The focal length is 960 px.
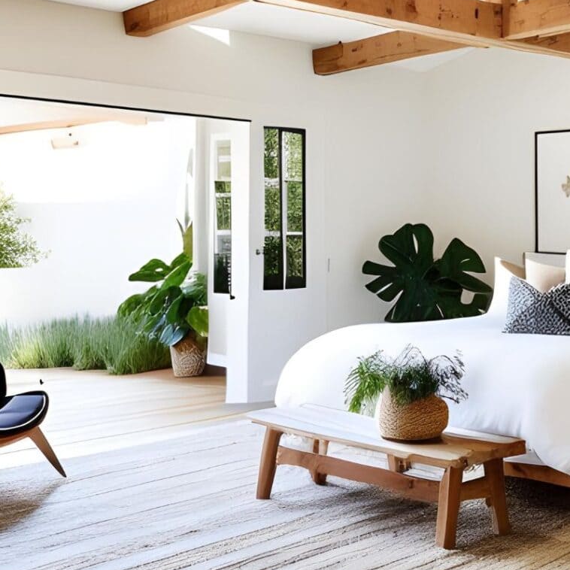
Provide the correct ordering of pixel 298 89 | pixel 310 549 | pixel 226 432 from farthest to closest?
pixel 298 89, pixel 226 432, pixel 310 549

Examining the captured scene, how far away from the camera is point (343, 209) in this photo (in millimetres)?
7332

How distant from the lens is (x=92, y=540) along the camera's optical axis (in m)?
3.89

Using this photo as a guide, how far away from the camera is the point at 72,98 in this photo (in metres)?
5.64

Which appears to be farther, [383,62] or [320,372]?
[383,62]

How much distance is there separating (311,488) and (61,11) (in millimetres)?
3073

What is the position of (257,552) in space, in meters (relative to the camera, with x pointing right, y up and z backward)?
(-0.11, -1.04, -3.71)

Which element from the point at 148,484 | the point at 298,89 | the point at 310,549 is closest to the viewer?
the point at 310,549

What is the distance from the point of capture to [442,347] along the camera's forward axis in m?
4.60

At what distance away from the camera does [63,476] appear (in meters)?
4.86

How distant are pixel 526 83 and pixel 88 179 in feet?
14.5

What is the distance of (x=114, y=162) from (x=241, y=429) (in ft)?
14.2

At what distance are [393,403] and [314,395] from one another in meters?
1.01

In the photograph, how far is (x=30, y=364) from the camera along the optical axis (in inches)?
347

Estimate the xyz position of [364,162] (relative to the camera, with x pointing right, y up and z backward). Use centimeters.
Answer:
(62, 95, -748)

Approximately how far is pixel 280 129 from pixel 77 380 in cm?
283

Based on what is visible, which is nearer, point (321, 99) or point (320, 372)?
point (320, 372)

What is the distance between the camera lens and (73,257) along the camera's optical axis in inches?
371

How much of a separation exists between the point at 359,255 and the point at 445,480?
3868 mm

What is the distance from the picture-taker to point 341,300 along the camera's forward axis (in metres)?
7.39

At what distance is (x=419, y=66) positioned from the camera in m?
7.79

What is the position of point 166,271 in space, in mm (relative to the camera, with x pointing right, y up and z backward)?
(-1049, 123, -8537)

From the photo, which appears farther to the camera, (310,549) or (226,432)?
(226,432)
